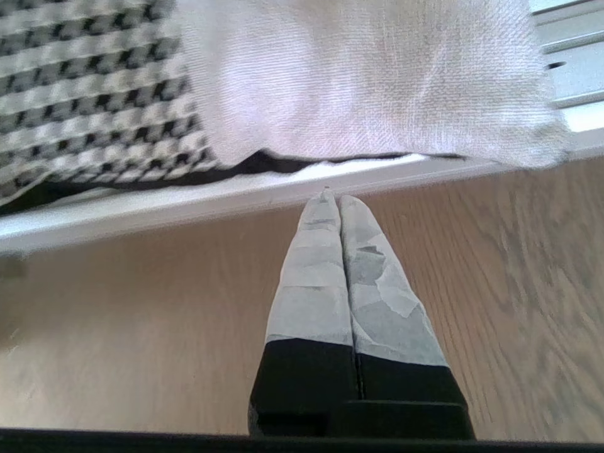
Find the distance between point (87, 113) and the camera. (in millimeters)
240 mm
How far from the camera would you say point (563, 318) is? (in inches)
13.5 in
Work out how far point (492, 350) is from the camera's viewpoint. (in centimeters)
36.0 cm
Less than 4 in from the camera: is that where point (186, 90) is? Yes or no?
No
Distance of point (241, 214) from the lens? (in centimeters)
43.4 cm
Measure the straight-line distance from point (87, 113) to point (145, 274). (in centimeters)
26.3 cm
